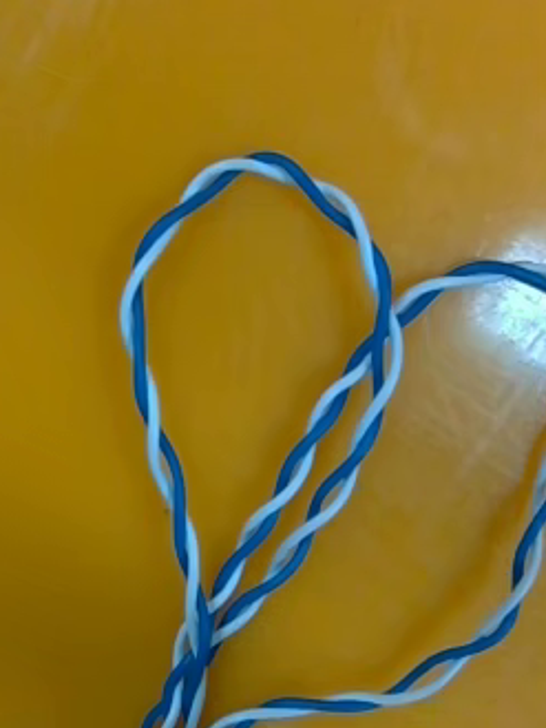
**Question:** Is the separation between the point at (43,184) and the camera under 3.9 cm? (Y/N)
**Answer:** N

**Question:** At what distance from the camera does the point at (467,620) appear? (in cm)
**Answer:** 9.7

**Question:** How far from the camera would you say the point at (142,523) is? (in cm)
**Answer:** 9.0

